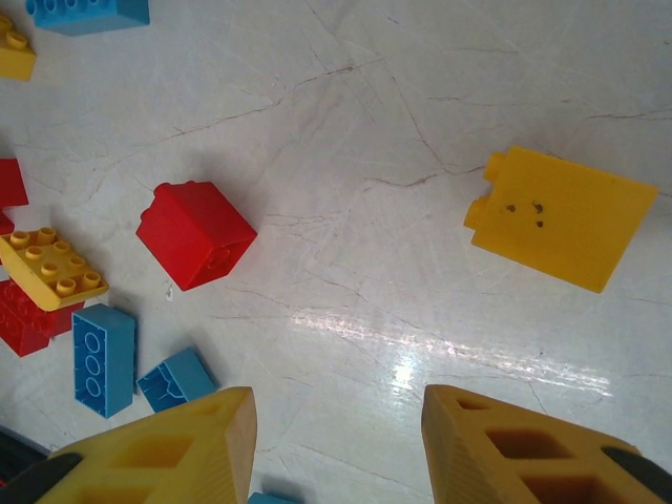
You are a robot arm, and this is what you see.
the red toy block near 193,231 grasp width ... 2.0 inches.
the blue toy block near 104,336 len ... 2.8 inches.
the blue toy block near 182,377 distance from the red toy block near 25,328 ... 5.4 inches.
